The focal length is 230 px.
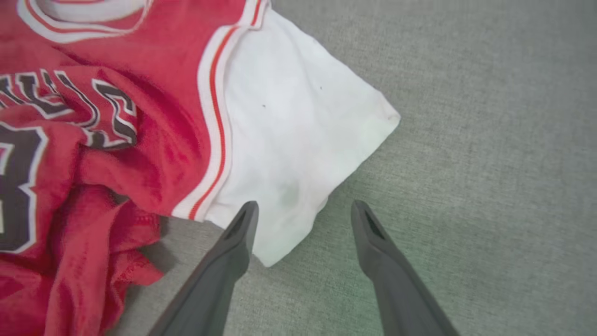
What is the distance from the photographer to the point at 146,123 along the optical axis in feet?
0.50

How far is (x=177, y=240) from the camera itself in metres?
0.15

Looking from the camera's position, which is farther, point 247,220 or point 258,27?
point 258,27

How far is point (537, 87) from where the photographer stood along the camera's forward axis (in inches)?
5.52

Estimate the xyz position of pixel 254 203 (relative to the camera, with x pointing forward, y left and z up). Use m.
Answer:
(0.102, 0.020, -0.008)

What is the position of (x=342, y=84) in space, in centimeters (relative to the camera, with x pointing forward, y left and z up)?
(14.4, -2.6, 6.4)

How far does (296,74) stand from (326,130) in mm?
40

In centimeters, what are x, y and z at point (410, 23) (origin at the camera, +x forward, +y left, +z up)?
(15.6, -7.7, 11.3)

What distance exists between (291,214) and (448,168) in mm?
96

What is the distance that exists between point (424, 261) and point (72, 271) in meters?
0.19

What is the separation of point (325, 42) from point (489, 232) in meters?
0.16

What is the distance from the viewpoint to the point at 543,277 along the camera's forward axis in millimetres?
122

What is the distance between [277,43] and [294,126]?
5.7 cm

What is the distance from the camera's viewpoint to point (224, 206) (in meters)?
0.14

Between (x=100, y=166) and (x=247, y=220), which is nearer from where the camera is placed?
(x=247, y=220)

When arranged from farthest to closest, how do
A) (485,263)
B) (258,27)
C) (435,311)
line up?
(258,27), (485,263), (435,311)

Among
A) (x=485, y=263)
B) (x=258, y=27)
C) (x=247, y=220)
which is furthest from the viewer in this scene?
(x=258, y=27)

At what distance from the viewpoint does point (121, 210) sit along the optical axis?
0.13m

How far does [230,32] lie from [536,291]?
23.2 centimetres

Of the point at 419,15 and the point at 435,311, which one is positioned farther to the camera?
the point at 419,15

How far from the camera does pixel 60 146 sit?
0.403ft

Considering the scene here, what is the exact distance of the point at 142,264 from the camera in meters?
0.13

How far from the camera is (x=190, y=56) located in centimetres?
13.4
